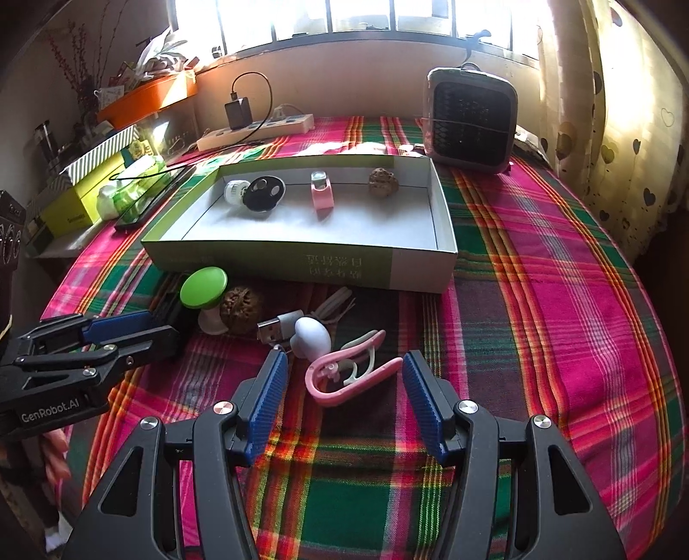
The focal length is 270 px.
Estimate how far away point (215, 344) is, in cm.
15.4
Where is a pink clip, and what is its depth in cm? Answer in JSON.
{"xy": [326, 368], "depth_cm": 12.4}
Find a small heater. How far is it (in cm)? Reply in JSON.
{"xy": [470, 110], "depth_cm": 22.9}
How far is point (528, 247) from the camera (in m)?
0.19
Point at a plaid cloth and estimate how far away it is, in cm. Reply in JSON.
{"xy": [544, 322], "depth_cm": 14.3}
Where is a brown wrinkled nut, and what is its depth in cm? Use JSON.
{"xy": [383, 183], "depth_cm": 22.2}
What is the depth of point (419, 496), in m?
0.09
